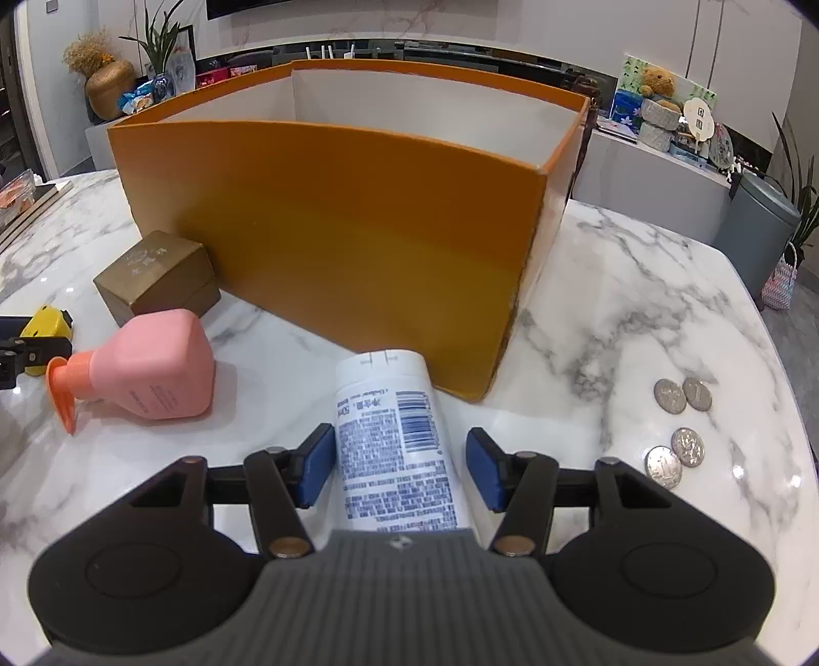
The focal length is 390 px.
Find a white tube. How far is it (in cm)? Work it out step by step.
Location: (394, 441)
Opposite edges: (337, 449), (444, 437)
Span in pixels = sqrt((444 - 337)^2 + (449 - 437)^2) = 108 px
Physical span: about 3.8 cm
Depth = focal length * physical span / span in pixels = 390 * 3.8 / 108 = 13.7 cm
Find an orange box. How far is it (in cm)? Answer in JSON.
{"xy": [333, 246], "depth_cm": 15.3}
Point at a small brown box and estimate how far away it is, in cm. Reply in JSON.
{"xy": [154, 277], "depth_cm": 17.4}
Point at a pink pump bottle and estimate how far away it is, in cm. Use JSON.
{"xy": [149, 369], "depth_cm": 13.7}
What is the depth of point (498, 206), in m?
0.11
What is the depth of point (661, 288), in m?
0.25
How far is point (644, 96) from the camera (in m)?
0.88
